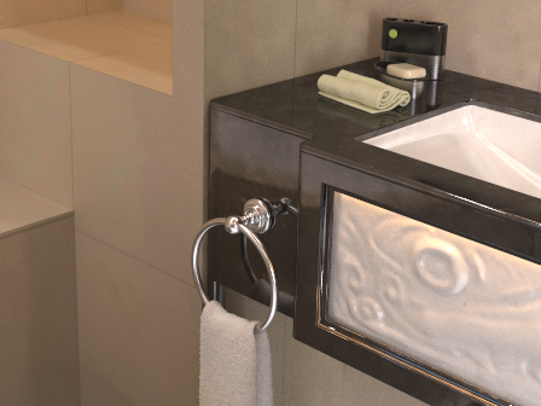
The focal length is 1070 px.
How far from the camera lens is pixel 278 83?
1.92 meters

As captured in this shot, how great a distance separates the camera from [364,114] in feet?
5.78

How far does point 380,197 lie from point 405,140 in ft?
0.83

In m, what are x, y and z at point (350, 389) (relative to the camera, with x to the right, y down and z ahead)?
(0.18, 0.40, 2.36)

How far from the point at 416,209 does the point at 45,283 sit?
3.15ft

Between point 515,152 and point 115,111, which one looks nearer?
point 515,152

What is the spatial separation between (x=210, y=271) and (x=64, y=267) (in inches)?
16.4

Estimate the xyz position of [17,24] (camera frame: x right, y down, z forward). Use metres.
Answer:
(-0.54, -0.38, 2.31)

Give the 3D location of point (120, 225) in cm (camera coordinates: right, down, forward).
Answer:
(-29, 4, 208)

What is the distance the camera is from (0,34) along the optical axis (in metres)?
2.25

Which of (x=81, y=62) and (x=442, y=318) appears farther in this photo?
(x=81, y=62)

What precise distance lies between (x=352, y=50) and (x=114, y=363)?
79 centimetres

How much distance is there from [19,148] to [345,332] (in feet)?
3.04

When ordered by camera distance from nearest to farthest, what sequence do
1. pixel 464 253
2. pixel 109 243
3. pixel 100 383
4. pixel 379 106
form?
pixel 464 253, pixel 379 106, pixel 109 243, pixel 100 383

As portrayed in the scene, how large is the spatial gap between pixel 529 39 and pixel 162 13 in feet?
2.90

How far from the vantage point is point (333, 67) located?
6.70ft

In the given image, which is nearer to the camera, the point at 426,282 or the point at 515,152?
the point at 426,282

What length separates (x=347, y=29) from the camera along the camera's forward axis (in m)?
2.04

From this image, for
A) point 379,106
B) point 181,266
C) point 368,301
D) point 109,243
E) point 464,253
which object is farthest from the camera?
point 109,243

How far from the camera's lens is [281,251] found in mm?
1777

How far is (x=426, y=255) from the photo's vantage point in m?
1.53

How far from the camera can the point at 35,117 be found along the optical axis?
2190 mm

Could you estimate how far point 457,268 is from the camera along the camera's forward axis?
1.50m
